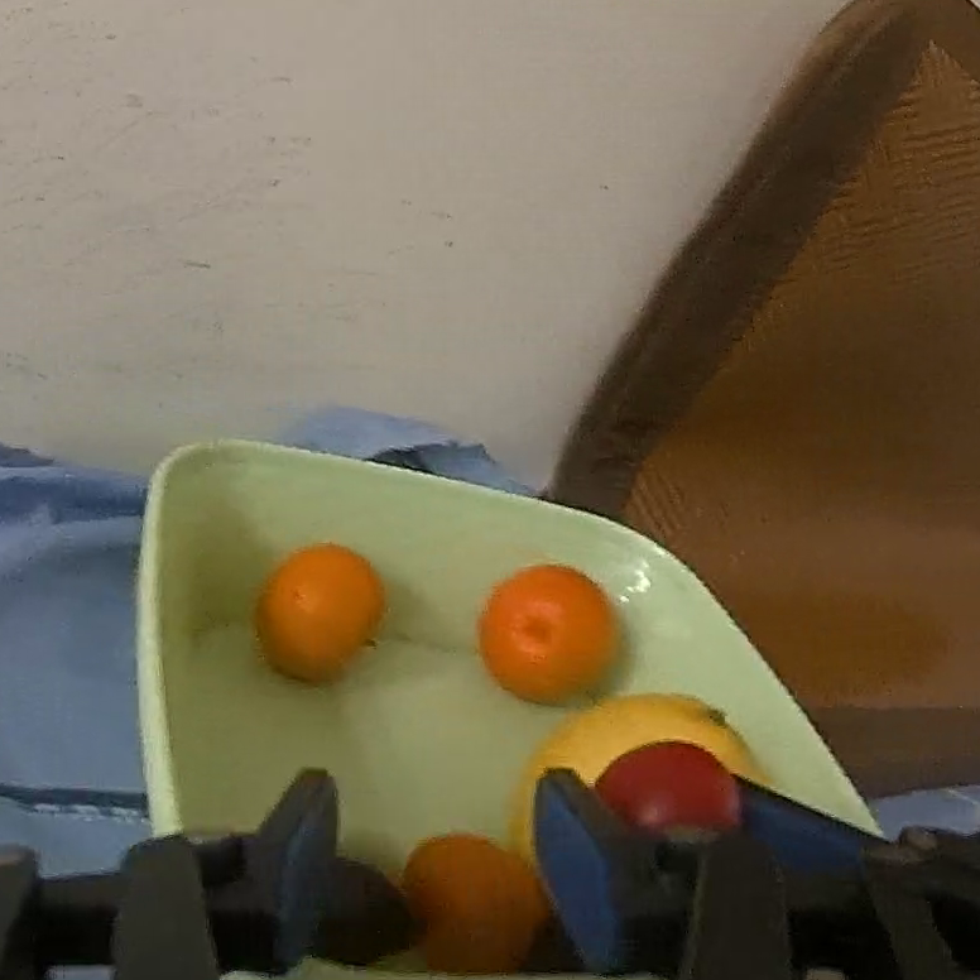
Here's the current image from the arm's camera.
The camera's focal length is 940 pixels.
Quick one: tapping the orange at (317, 614) to move it nearer the large yellow fruit at (591, 740). left or right side, as seen in the image?
Left.
If this photo were turned upside down, would the orange at (317, 614) show up to the left or right of the large yellow fruit at (591, 740)?
Right.
